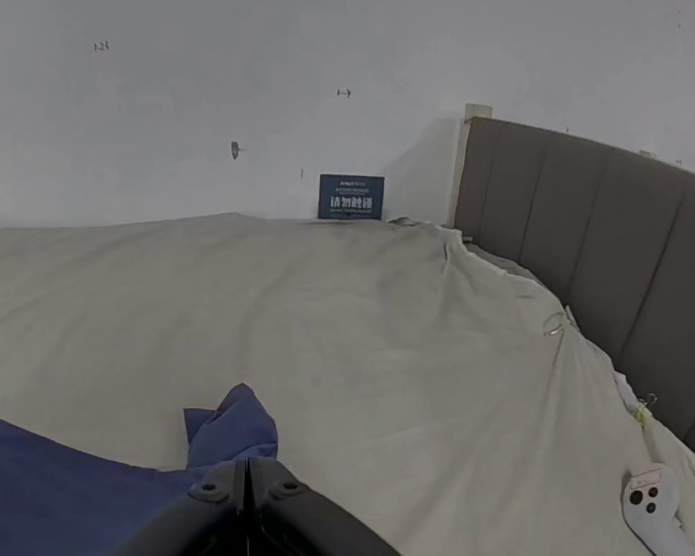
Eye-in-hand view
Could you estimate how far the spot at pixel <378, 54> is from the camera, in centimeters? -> 94.6 centimeters
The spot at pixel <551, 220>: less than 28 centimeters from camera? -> No
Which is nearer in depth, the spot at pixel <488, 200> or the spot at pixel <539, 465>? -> The spot at pixel <539, 465>
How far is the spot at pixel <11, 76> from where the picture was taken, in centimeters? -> 71.3 centimeters
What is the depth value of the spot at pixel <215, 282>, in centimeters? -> 64.5 centimeters
